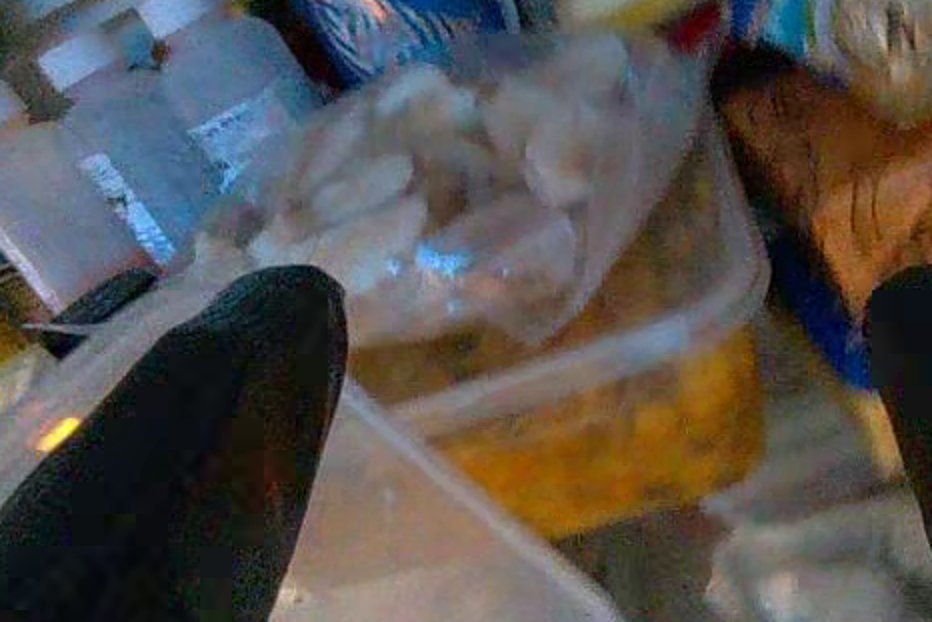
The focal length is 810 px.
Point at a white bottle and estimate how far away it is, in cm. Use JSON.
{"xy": [137, 153], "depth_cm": 27.2}
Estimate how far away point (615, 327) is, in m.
0.154
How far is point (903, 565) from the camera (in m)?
0.206
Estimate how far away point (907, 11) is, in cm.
15.6
